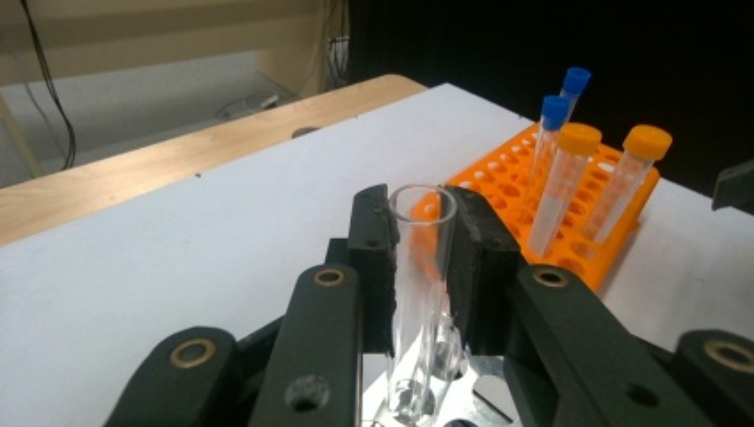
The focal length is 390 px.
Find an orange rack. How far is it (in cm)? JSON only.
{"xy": [495, 175], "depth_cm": 31.5}
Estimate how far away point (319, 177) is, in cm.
36.3
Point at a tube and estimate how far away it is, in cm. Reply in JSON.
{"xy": [648, 141], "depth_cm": 21.1}
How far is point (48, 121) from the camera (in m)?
1.210
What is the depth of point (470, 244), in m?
0.082
